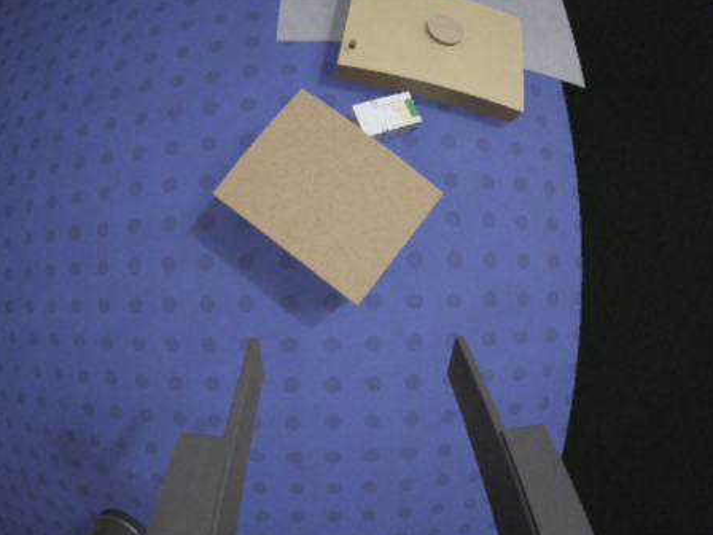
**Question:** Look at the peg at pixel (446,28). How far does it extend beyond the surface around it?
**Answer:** ~8 millimetres

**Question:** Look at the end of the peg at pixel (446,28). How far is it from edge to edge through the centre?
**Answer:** ~43 millimetres

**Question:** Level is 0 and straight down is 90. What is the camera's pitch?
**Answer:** ~85°

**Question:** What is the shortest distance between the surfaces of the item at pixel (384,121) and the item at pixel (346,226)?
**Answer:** ~13 millimetres

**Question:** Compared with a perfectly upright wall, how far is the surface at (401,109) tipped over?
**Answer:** ~90°

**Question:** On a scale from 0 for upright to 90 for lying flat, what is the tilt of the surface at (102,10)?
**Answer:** ~90°

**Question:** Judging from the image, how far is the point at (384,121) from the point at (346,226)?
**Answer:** ~134 millimetres

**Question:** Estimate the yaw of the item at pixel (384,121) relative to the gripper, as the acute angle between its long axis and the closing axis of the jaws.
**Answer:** ~19°

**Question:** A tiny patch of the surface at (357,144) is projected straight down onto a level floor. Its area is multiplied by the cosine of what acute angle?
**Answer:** ~0°

